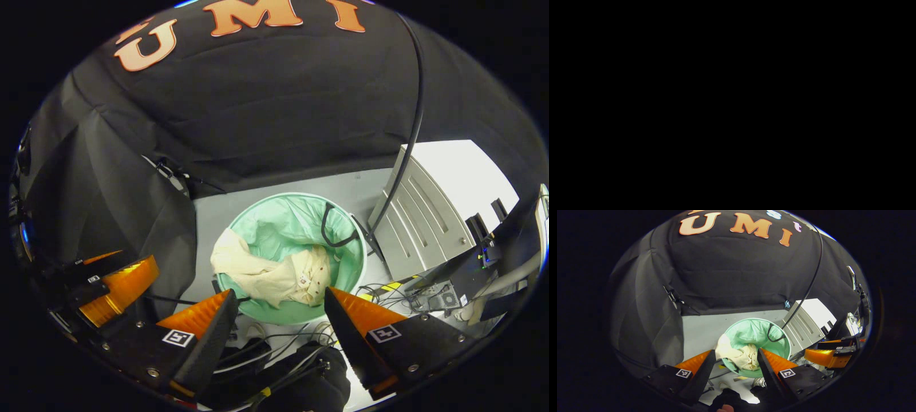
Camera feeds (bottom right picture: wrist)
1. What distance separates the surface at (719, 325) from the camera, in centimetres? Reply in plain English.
The depth is 100.4 cm.
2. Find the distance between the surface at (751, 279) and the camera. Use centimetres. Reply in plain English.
It's roughly 82.2 cm from the lens.
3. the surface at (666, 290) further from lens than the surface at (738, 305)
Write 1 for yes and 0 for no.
0
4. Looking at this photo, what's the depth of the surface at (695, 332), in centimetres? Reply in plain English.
Around 90.4 cm.
